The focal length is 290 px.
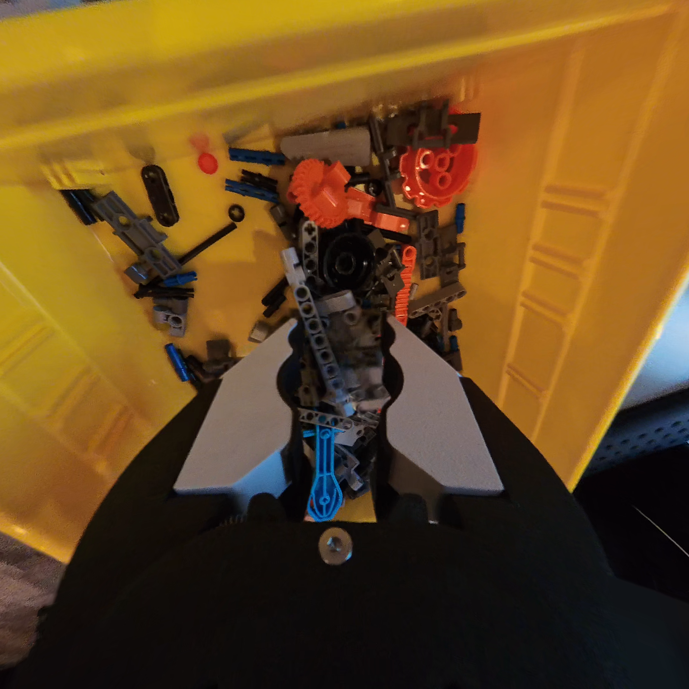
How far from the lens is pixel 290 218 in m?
0.143

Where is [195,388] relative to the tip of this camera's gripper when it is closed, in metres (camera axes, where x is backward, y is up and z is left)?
(-0.032, -0.043, 0.095)

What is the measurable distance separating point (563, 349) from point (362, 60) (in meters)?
0.135

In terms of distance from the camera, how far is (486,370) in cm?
19.1

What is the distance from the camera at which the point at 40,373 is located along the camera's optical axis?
95 millimetres

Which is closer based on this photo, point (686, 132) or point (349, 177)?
point (686, 132)

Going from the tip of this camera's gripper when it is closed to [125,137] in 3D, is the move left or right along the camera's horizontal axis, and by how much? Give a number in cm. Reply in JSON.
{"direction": "left", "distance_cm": 5.5}

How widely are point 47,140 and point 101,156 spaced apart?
0.109 feet

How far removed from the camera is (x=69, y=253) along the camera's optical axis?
0.379 ft

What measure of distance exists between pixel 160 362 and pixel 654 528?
0.481 metres

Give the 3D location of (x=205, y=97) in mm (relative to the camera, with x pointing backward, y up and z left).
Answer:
(-60, 51, 29)

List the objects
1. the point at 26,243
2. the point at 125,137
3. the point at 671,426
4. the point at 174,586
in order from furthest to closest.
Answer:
1. the point at 671,426
2. the point at 26,243
3. the point at 125,137
4. the point at 174,586

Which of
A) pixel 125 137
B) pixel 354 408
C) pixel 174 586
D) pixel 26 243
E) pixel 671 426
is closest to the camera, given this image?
pixel 174 586

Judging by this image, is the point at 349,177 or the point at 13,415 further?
the point at 349,177

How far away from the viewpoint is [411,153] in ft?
0.433

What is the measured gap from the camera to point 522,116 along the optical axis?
0.114 meters

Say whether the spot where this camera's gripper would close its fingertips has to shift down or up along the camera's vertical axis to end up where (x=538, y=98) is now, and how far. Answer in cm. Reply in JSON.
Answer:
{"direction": "up", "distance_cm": 7.6}

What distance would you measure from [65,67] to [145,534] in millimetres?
76

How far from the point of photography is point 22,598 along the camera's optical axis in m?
1.488

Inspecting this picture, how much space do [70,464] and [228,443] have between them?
0.237 feet

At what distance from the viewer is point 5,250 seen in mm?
93

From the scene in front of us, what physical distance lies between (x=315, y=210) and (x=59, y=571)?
7.366 ft

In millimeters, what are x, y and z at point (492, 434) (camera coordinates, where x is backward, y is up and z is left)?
(-75, -23, -38)

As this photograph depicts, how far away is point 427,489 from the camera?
64 mm

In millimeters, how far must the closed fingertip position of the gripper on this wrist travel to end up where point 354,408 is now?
51

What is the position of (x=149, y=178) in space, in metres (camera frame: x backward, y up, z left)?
(-0.120, 0.069, 0.081)

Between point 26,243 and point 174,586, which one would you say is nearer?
point 174,586
